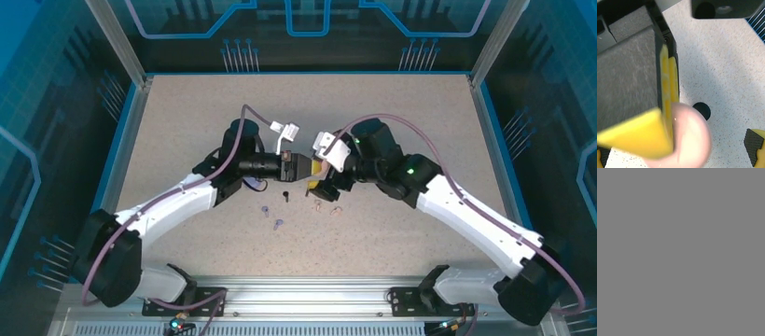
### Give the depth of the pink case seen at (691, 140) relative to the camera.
81 mm

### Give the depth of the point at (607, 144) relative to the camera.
61 mm

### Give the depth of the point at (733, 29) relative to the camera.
536 mm

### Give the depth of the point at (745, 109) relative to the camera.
387 mm

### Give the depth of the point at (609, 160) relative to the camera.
261 mm

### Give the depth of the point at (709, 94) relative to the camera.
382 mm

